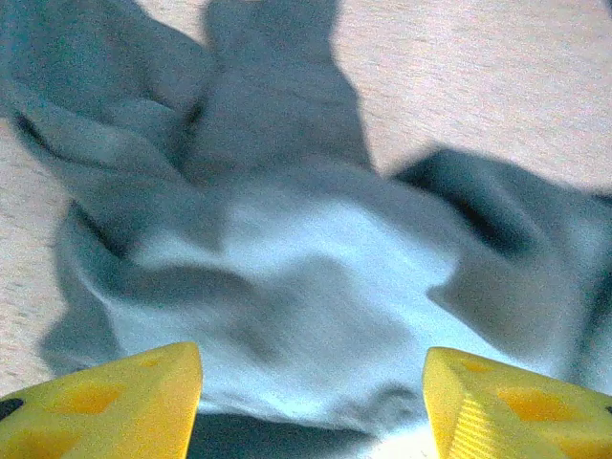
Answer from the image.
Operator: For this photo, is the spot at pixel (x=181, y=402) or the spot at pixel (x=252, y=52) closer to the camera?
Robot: spot at pixel (x=181, y=402)
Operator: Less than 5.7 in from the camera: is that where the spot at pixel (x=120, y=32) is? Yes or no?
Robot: No
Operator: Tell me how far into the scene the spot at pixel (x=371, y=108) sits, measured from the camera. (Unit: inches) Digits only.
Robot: 13.0
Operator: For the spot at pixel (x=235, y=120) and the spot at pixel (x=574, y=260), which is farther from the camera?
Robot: spot at pixel (x=235, y=120)
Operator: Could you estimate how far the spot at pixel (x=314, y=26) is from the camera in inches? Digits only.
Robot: 12.8
